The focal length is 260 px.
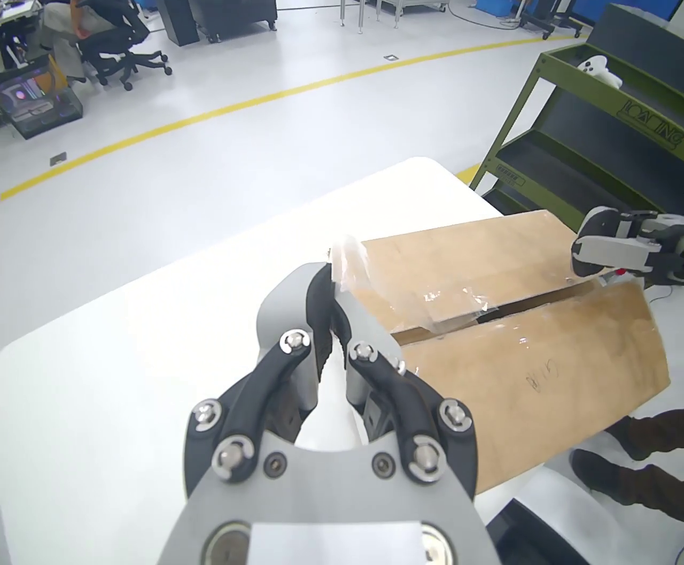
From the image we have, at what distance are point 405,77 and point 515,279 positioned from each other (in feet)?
8.850

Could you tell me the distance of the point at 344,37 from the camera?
8.570 feet

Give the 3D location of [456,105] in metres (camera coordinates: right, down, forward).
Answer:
(0.993, -1.445, 1.973)

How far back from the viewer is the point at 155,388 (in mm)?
370

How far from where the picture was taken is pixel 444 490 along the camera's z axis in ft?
0.181

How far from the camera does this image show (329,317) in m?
0.114

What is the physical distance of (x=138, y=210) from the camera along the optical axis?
135.5 centimetres

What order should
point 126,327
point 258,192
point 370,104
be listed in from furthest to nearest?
point 370,104 > point 258,192 > point 126,327

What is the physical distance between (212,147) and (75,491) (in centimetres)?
183.1

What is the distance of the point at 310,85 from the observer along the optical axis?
2069 millimetres

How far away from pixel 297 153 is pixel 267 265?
1399mm

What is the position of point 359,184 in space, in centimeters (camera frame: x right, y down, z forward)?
(6.2, -23.2, 58.3)

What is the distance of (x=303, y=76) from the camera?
2.144 m

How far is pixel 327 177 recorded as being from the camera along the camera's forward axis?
1.509 meters

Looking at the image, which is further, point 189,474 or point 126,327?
point 126,327

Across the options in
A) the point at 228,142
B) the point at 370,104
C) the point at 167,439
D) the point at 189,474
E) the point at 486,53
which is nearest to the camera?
the point at 189,474

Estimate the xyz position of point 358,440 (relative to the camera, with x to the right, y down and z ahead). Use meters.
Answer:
(0.036, 0.212, 0.346)

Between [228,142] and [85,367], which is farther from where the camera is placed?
[228,142]

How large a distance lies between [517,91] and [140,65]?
3454 mm

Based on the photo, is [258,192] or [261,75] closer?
[258,192]

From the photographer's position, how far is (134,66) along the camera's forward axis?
7.088ft

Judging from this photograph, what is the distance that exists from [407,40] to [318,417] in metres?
3.729

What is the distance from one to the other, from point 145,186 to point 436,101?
7.253 feet
